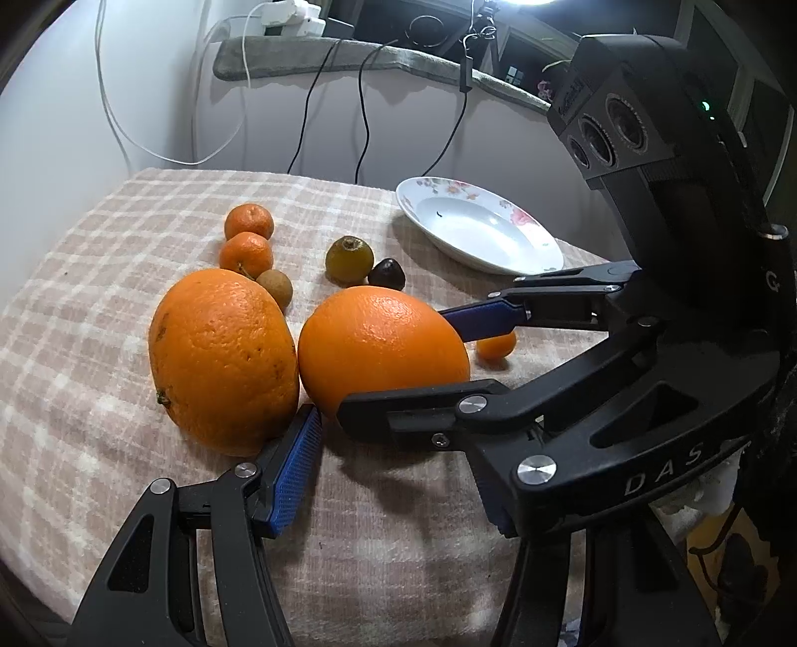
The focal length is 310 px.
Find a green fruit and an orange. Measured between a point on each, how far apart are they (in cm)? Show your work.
Green fruit: at (349, 257), depth ≈ 19.8 cm
Orange: at (222, 356), depth ≈ 8.0 cm
Gap across the image ≈ 6.1 cm
Depth gap = 19.8 - 8.0 = 11.8 cm
Distance = √(gap across the image² + depth gap²) = √(6.1² + 11.8²) = 13.3 cm
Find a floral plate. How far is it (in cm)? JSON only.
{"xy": [468, 223], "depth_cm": 31.8}
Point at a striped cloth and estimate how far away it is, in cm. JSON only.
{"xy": [391, 553], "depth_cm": 10.3}
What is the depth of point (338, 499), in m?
0.116
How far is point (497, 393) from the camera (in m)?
0.071
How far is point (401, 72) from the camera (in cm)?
35.4
